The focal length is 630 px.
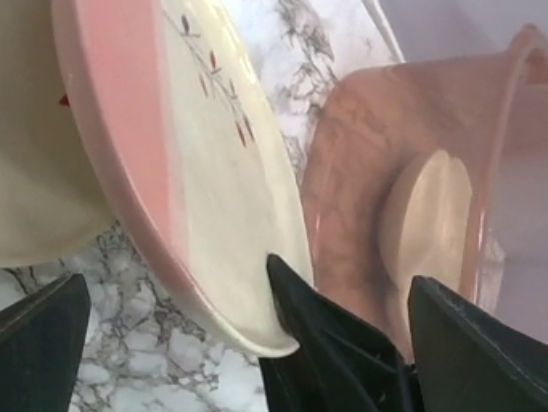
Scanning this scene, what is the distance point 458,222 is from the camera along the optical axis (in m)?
0.69

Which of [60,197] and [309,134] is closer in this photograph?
[60,197]

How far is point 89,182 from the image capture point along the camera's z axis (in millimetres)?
294

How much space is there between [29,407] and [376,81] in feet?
1.52

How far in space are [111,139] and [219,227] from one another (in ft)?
0.24

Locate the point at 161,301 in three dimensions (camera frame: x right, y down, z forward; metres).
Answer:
(-0.070, 0.059, 0.390)

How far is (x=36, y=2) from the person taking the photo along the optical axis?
263 mm

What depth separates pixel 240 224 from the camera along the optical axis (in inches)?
11.18

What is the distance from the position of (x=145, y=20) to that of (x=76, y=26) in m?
0.07

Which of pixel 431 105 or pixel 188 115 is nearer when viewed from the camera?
pixel 188 115

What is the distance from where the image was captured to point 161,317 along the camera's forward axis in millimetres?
391

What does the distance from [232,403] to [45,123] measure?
269 millimetres

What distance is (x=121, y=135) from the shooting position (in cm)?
20.1

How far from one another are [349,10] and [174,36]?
29.6 cm

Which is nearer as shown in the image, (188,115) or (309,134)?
(188,115)

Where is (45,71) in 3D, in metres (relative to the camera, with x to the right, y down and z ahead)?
(-0.098, -0.058, 0.270)

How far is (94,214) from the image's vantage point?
0.30 metres

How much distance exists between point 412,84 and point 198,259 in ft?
1.08

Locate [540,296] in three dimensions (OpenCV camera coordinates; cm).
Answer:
(31.2, 10.6, 73.1)

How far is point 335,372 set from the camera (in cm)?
27.0

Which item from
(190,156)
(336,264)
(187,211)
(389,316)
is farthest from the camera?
(389,316)

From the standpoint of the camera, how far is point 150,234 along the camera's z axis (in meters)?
0.20

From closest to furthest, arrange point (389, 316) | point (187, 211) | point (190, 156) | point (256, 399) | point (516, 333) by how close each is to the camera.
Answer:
1. point (516, 333)
2. point (187, 211)
3. point (190, 156)
4. point (256, 399)
5. point (389, 316)
